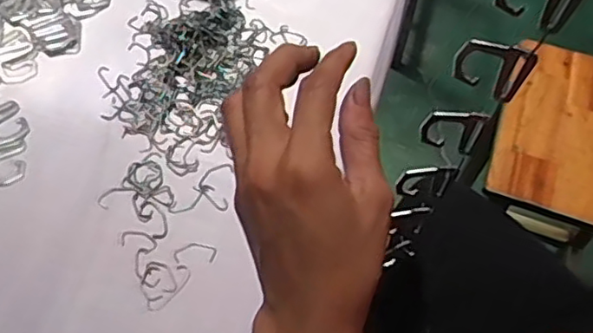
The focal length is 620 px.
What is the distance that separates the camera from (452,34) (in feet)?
6.672

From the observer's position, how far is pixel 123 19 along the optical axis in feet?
2.422

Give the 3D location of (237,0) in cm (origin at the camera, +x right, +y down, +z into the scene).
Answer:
(-7.2, -20.2, 75.6)

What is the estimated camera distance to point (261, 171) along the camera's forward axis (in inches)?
10.66

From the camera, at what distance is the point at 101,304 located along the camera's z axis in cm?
54.3

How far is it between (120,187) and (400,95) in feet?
4.576

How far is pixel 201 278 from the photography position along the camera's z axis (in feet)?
1.819

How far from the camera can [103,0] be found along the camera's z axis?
75.2 cm

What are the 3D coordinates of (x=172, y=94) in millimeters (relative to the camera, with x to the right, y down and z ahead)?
(-135, -78, 675)

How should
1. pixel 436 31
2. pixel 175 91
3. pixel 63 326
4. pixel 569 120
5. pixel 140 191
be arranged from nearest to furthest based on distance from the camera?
1. pixel 63 326
2. pixel 140 191
3. pixel 175 91
4. pixel 569 120
5. pixel 436 31

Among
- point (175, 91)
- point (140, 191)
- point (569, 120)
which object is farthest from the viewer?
point (569, 120)

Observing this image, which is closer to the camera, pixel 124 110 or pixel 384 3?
pixel 124 110

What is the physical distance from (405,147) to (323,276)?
5.023 ft

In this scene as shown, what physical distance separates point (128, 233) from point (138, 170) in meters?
0.071

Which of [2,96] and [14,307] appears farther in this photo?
[2,96]

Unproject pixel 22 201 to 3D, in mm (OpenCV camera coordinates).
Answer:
(-264, 34, 598)

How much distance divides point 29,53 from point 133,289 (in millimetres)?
317

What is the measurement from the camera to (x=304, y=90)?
27.8 cm

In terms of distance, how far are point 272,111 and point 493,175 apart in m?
0.651

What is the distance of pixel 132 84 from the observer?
2.238 ft

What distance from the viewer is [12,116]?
0.647m

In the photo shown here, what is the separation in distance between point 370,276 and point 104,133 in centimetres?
44.5

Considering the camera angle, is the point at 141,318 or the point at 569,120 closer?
the point at 141,318
